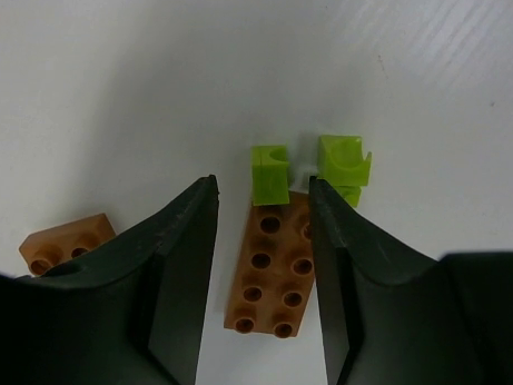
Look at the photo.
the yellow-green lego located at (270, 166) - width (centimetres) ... 1
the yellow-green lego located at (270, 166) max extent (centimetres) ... 2
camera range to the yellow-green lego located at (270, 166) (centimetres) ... 15
